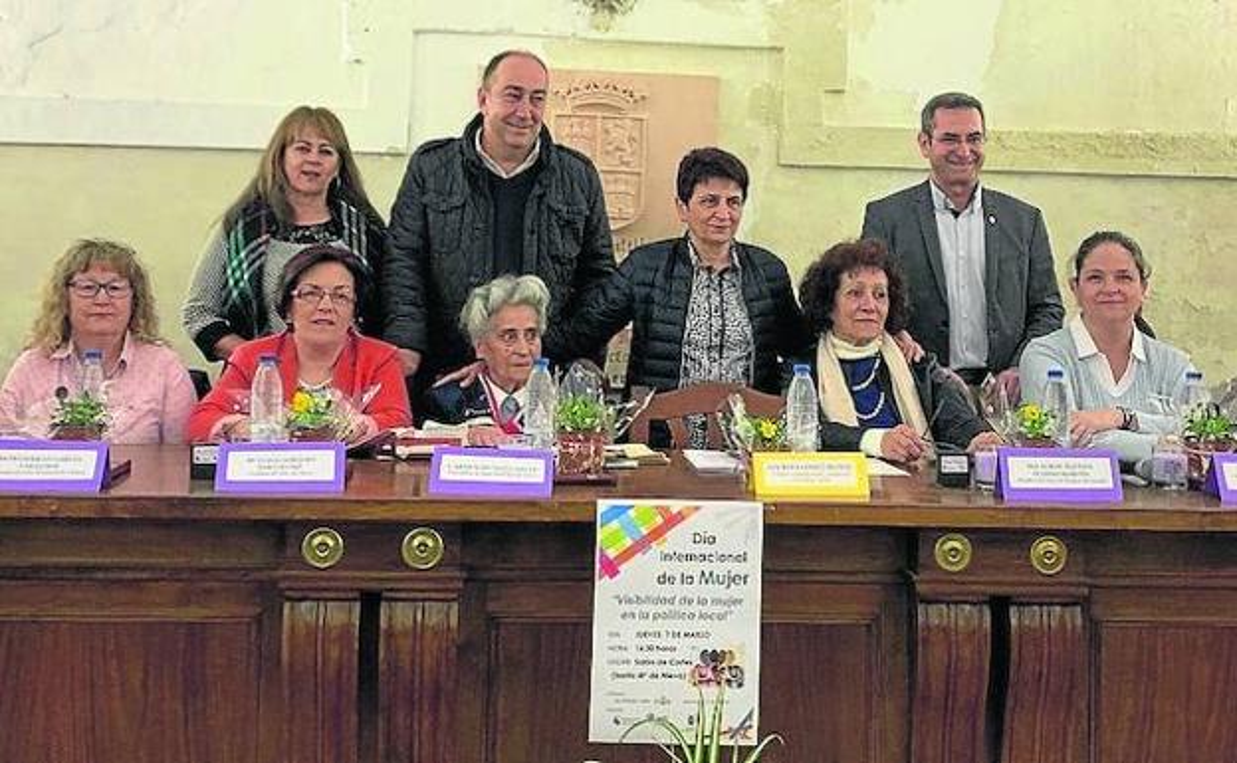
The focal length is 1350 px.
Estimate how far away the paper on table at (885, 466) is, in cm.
264.6
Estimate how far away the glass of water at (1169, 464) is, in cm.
247.1
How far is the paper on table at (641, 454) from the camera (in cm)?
281.8
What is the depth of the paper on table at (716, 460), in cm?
273.2
